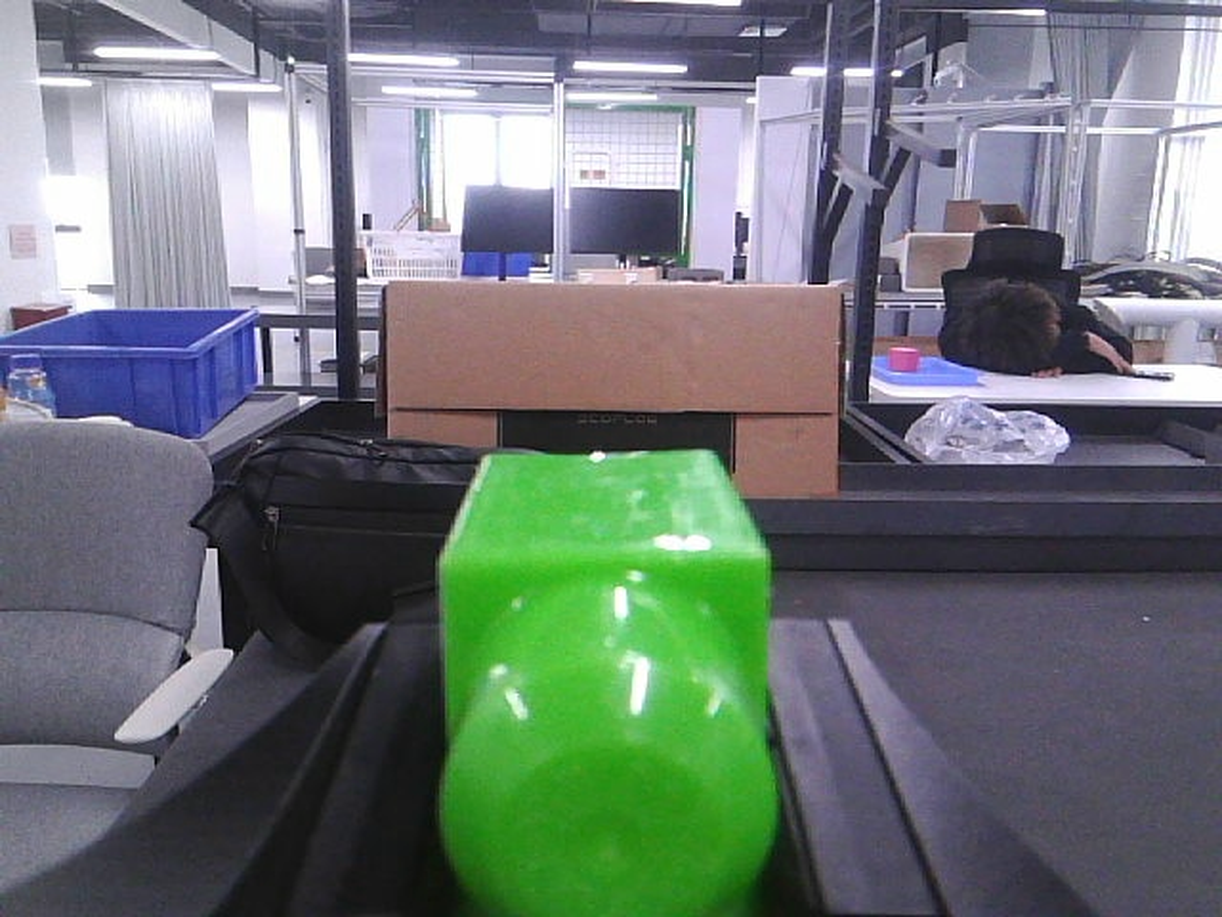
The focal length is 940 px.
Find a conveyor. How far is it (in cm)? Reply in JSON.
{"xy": [1032, 709], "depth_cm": 69.0}
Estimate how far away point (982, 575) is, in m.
0.943
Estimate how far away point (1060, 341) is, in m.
2.298
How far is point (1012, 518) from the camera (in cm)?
93.6
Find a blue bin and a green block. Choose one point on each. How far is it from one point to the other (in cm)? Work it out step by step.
Blue bin: pixel (126, 365), depth ≈ 142.0 cm
Green block: pixel (606, 554), depth ≈ 8.8 cm
Offset in the image plane ≈ 69.2 cm
Depth offset = 142.0 − 8.8 = 133.2 cm
Total distance = √(offset in the image plane² + depth offset²) = √(69.2² + 133.2²) = 150.1 cm
